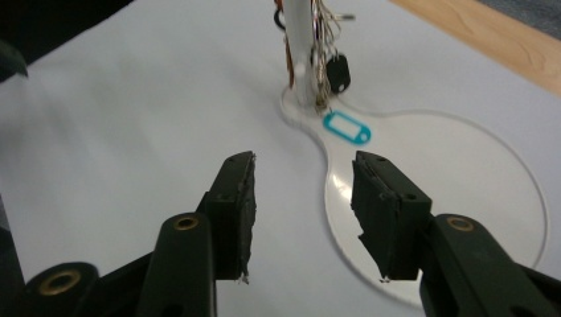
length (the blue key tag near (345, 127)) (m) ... 0.047
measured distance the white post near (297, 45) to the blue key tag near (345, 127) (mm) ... 93
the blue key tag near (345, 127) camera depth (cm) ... 27.6
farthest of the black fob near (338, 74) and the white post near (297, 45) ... black fob
